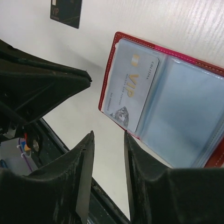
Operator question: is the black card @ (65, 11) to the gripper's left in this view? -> yes
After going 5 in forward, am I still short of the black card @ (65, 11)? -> yes
